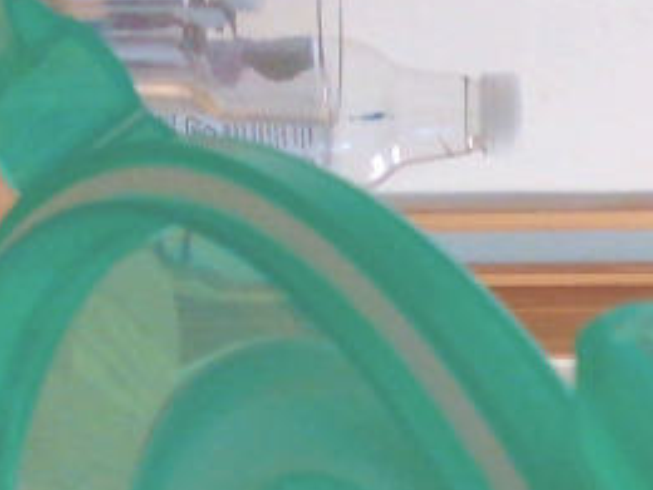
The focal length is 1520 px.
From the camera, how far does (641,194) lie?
44.53 inches

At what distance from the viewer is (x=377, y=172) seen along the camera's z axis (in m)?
0.665

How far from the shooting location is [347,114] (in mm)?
647

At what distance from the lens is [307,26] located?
0.558m

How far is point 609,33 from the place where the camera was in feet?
3.204

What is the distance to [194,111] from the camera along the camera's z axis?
55.4 cm
